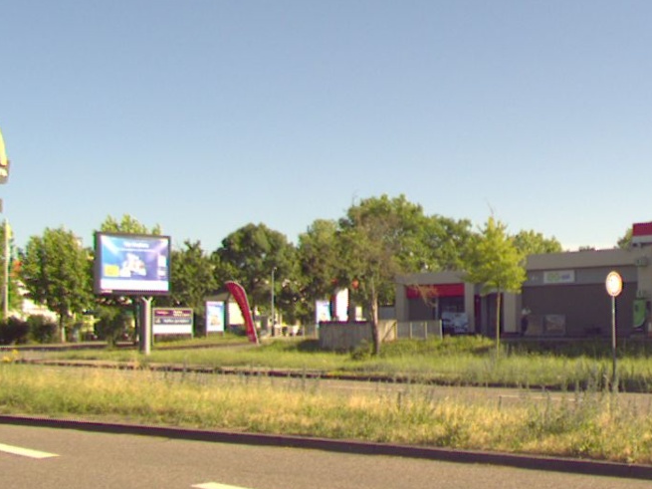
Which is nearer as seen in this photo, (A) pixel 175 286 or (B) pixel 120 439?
(B) pixel 120 439

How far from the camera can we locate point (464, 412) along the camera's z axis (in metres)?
11.8

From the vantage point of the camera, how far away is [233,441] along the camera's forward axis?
11.9m

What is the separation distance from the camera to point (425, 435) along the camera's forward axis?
10591 millimetres

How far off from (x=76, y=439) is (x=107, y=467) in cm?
267

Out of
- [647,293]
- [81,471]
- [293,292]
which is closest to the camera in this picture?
[81,471]

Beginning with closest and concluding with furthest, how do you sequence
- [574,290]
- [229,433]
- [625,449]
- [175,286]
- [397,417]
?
[625,449] → [397,417] → [229,433] → [574,290] → [175,286]

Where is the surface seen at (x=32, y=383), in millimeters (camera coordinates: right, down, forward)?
(-5322, 2539, 19462)

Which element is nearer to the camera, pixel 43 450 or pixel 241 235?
pixel 43 450

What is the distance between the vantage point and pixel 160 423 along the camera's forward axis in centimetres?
1335

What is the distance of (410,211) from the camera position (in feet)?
249

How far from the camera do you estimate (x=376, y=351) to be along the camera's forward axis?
39391 mm

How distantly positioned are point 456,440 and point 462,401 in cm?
225

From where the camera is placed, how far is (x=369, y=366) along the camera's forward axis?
126 ft

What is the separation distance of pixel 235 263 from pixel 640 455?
191 feet

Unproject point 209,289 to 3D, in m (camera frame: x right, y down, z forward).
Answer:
(-7.15, 2.82, 65.29)

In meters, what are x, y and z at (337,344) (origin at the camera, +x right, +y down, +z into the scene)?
(0.67, 4.61, 47.76)

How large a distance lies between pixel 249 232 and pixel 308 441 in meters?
56.9

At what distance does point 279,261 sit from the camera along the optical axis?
66.7 m

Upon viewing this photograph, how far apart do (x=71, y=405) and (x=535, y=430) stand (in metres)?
7.85

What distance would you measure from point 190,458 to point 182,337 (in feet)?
170

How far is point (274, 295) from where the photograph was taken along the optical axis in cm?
6736

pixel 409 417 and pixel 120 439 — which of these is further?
pixel 120 439
